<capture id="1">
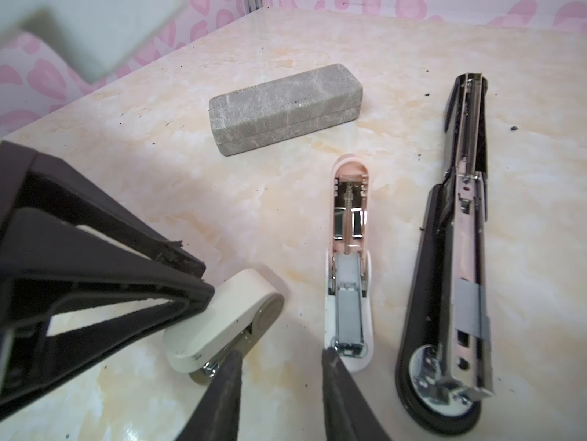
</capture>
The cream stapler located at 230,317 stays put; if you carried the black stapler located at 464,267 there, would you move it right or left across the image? left
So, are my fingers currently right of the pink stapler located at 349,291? Nope.
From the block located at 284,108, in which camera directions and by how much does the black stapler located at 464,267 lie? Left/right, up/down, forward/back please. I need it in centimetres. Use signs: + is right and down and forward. 9.5, 12.7, -11.3
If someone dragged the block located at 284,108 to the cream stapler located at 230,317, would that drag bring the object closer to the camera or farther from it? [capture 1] closer
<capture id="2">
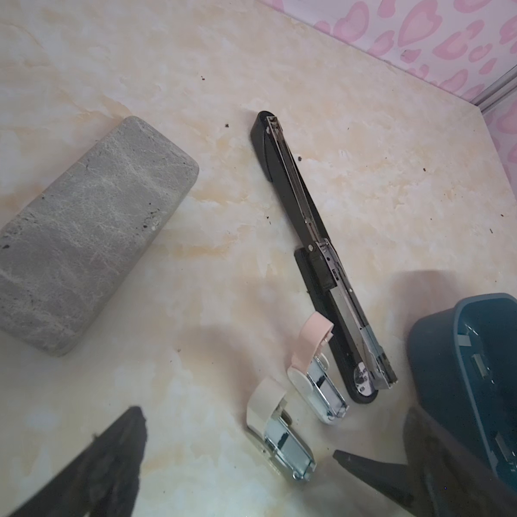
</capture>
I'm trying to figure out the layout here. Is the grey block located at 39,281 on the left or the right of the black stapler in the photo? left
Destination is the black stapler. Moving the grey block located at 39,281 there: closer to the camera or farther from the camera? farther
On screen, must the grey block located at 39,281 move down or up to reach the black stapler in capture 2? down
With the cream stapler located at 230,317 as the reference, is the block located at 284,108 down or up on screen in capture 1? up
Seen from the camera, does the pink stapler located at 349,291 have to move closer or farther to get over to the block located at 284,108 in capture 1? farther
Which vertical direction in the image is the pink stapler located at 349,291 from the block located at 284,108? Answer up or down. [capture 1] down
